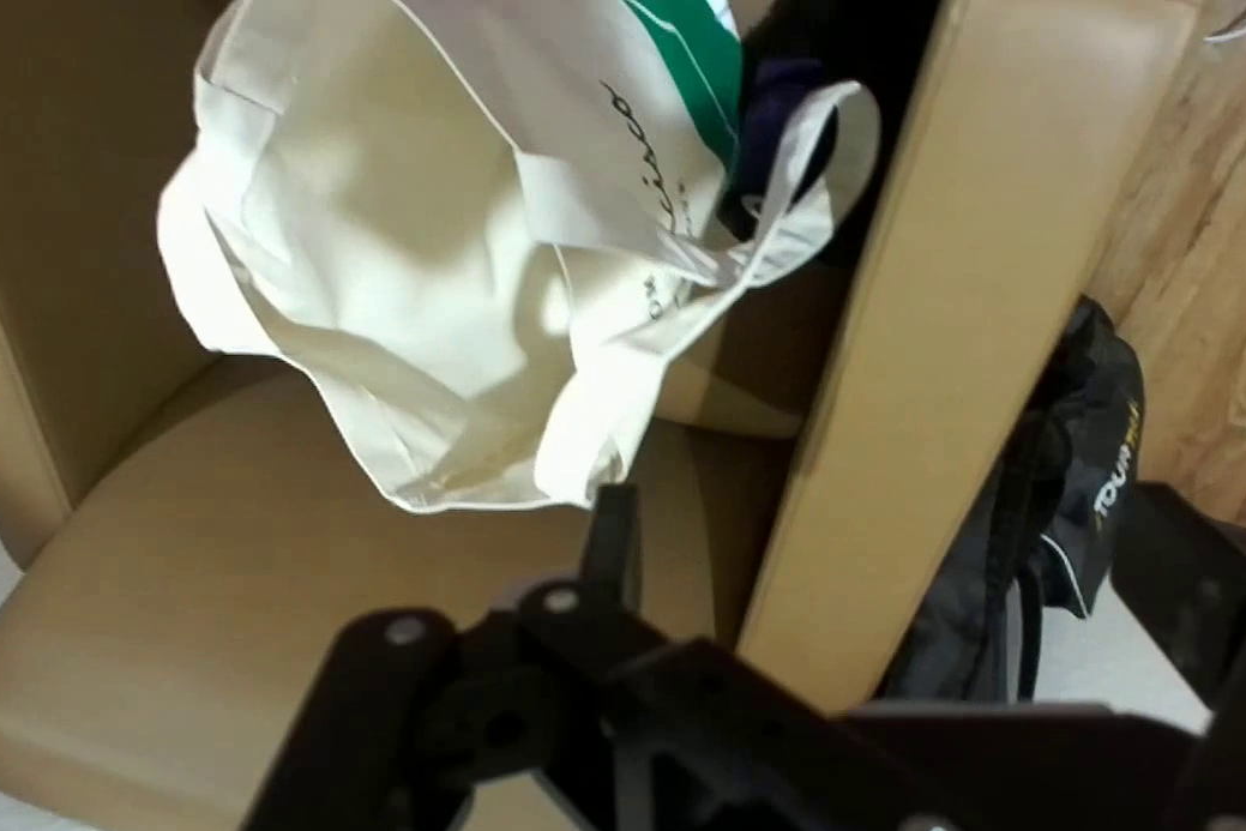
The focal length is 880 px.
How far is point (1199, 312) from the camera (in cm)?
110.6
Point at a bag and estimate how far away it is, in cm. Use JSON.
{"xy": [426, 241], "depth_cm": 54.4}
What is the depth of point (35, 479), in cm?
71.1
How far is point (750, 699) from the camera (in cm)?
9.0
